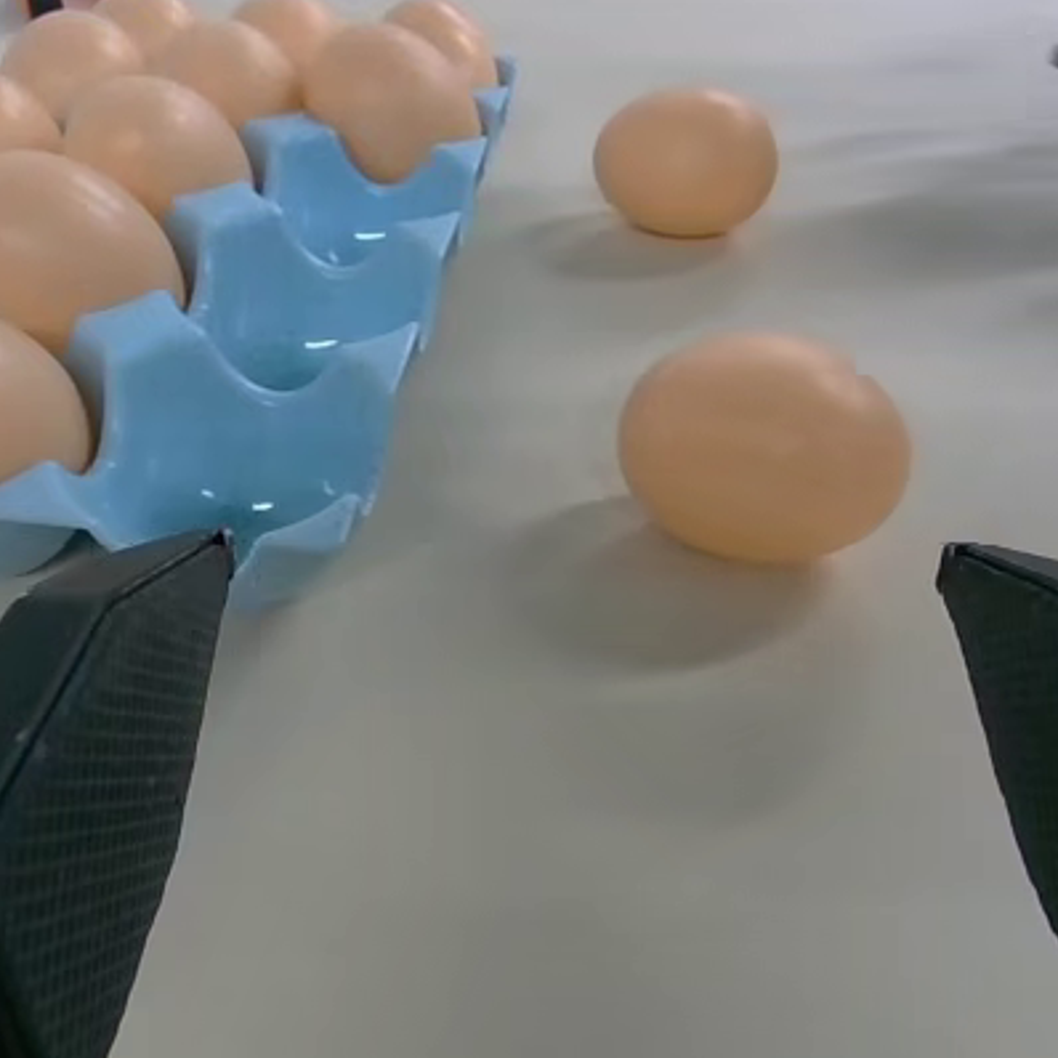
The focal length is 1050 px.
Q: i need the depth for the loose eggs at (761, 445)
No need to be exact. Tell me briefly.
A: It's 7 inches away.
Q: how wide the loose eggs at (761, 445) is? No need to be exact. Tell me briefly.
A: That'd be about 2 inches.
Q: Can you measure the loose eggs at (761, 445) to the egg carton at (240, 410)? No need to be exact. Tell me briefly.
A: Close to 4 inches.
